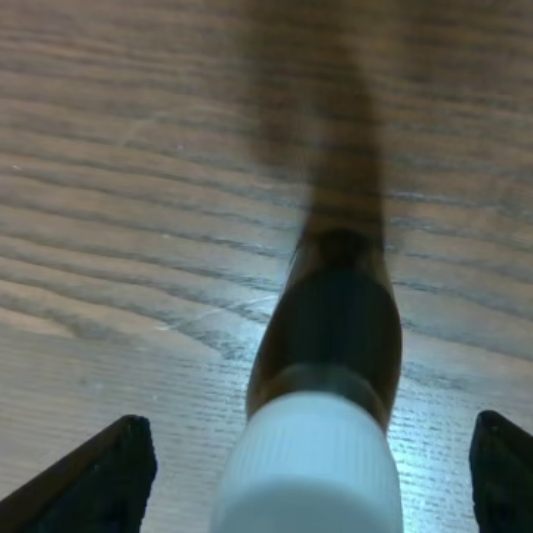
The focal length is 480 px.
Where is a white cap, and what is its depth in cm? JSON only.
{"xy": [311, 474], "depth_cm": 6.7}
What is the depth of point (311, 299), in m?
0.12
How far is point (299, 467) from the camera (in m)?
0.07
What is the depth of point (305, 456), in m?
0.07
